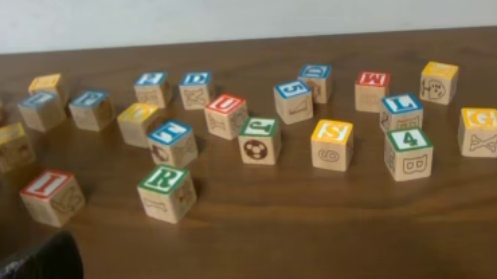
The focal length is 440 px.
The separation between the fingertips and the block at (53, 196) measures 0.30 m.
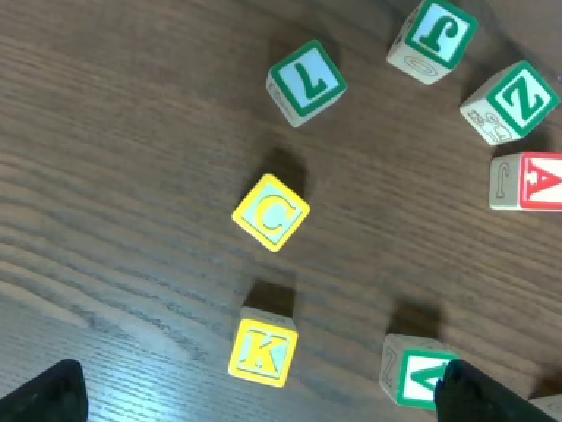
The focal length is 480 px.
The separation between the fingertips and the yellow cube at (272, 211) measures 0.15 m.
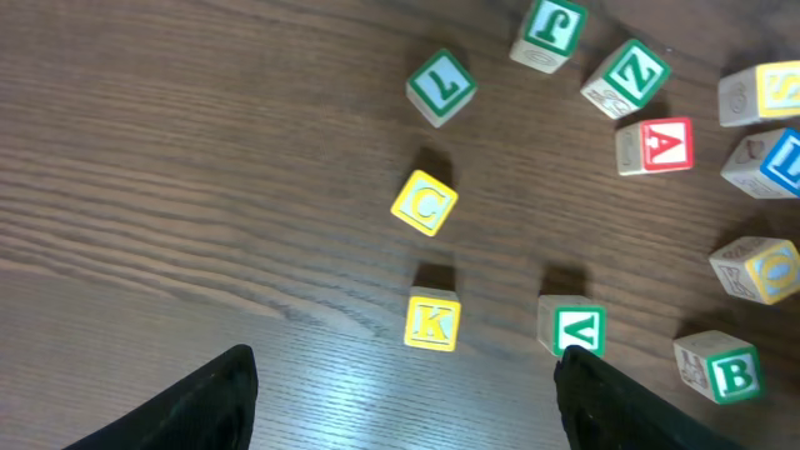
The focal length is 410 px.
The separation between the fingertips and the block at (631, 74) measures 0.22 m.
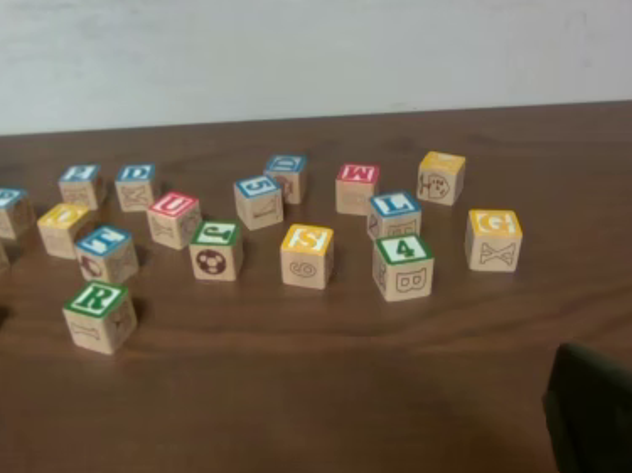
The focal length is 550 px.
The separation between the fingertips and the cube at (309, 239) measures 0.27 m.
